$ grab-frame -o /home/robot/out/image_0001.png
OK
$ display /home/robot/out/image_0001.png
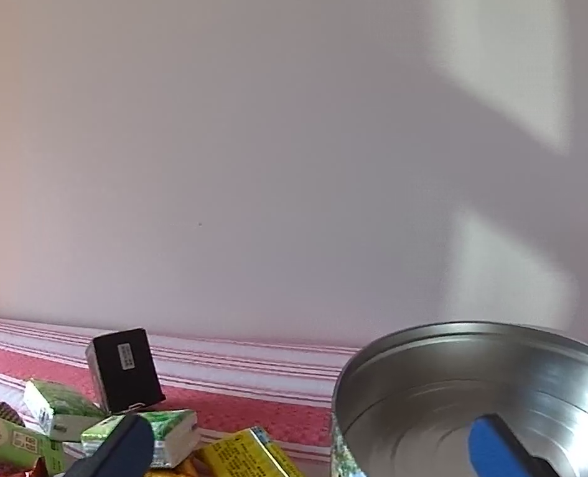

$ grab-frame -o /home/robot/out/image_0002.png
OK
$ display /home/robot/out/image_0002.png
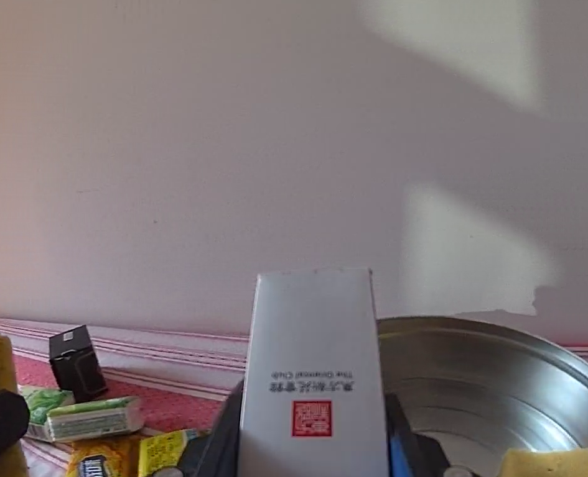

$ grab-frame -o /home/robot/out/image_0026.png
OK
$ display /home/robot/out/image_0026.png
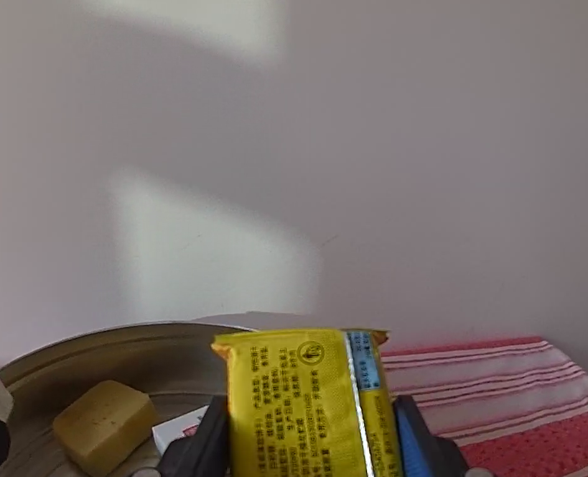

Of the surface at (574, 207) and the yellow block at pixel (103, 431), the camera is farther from the surface at (574, 207).
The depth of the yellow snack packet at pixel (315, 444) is 9 centimetres.
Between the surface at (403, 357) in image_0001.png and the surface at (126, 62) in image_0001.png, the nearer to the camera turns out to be the surface at (403, 357) in image_0001.png.
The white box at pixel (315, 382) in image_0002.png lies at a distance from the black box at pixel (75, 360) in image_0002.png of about 30 centimetres.
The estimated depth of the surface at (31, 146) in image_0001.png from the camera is 46 centimetres.
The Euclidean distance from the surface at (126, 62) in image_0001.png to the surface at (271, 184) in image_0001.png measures 25 centimetres.
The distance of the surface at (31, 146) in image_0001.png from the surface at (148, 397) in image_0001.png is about 43 centimetres.
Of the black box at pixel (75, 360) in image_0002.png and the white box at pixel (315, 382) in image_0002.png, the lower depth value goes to the white box.
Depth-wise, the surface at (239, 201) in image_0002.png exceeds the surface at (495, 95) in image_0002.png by 9 centimetres.
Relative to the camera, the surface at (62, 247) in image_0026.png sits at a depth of 29 centimetres.
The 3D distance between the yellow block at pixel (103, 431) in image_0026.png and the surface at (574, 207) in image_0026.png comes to 47 centimetres.
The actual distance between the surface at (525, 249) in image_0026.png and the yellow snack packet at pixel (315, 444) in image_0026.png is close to 34 centimetres.
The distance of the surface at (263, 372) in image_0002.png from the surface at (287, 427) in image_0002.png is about 2 centimetres.
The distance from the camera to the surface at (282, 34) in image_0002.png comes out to 34 centimetres.
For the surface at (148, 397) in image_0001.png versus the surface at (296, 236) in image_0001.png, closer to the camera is the surface at (148, 397) in image_0001.png.
